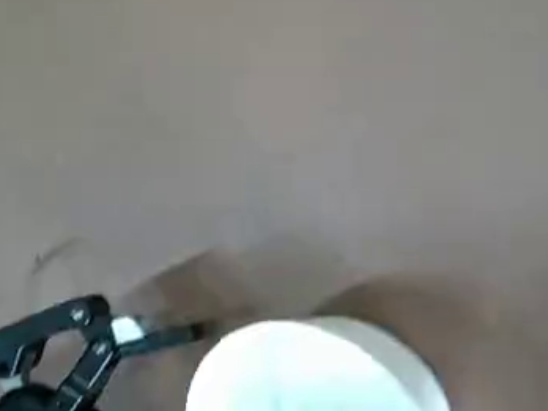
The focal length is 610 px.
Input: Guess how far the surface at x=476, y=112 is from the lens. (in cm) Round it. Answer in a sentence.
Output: In camera coordinates, the surface at x=476, y=112 has a depth of 23 centimetres.
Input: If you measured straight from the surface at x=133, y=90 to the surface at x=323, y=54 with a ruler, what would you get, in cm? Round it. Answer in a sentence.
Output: The surface at x=323, y=54 lies at a distance from the surface at x=133, y=90 of about 12 centimetres.
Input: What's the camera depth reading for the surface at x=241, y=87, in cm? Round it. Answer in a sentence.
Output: The depth at the surface at x=241, y=87 is 29 centimetres.
